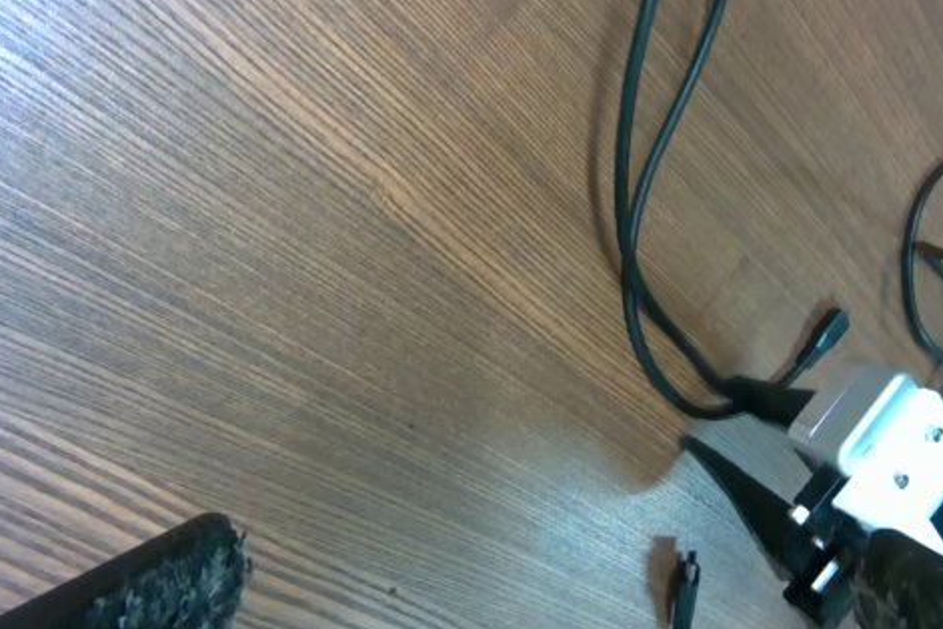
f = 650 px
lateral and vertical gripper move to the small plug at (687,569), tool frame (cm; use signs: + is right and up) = 7, -20
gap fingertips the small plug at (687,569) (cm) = 29
